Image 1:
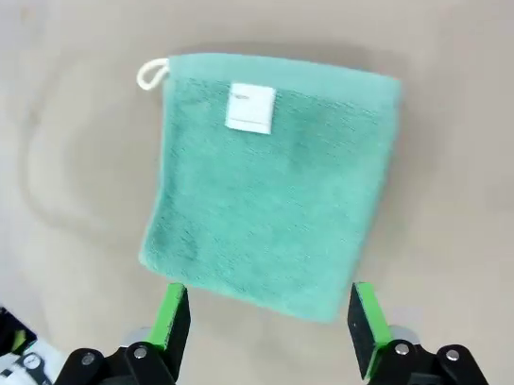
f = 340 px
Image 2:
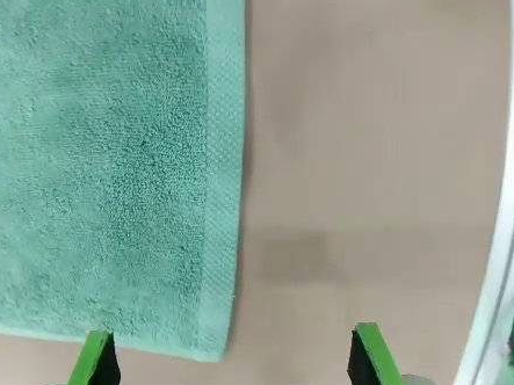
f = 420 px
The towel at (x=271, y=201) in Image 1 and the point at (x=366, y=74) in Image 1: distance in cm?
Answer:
Measured in 3D, the distance from the towel at (x=271, y=201) in Image 1 to the point at (x=366, y=74) in Image 1 is 10.5 centimeters.
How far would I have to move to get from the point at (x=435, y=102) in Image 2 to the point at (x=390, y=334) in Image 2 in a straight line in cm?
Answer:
A string stretched from the point at (x=435, y=102) in Image 2 to the point at (x=390, y=334) in Image 2 would measure 12.1 centimeters.
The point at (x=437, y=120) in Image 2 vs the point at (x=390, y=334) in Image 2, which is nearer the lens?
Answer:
Of the point at (x=437, y=120) in Image 2 and the point at (x=390, y=334) in Image 2, the camera is closer to the point at (x=437, y=120) in Image 2.
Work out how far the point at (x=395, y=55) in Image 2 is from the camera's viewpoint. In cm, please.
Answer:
The point at (x=395, y=55) in Image 2 sits 17.5 centimeters from the camera.
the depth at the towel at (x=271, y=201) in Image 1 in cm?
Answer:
In camera coordinates, the towel at (x=271, y=201) in Image 1 has a depth of 23.5 centimeters.
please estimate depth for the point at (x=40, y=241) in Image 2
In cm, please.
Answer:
From the lens, the point at (x=40, y=241) in Image 2 is about 20.4 centimeters away.
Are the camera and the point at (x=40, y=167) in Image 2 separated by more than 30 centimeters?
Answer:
no
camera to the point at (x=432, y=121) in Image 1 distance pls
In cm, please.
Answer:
The point at (x=432, y=121) in Image 1 lies at roughly 20.9 centimeters from the camera.
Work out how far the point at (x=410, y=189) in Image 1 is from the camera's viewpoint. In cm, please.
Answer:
Along the camera's viewing axis, the point at (x=410, y=189) in Image 1 is 22.6 centimeters out.
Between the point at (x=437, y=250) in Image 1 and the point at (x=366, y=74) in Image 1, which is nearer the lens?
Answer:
Between the point at (x=366, y=74) in Image 1 and the point at (x=437, y=250) in Image 1, the one more in the foreground is the point at (x=366, y=74) in Image 1.
